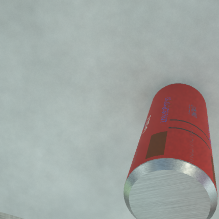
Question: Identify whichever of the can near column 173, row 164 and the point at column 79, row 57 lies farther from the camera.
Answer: The point at column 79, row 57 is further.

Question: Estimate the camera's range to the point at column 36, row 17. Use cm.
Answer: Maybe 27.0 cm.

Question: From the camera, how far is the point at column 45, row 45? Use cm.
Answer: Roughly 28.0 cm.

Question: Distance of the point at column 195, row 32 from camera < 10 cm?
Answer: no

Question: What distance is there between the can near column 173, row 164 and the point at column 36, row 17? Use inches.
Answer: Around 7.8 in.

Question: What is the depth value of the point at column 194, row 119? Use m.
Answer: About 0.192 m.

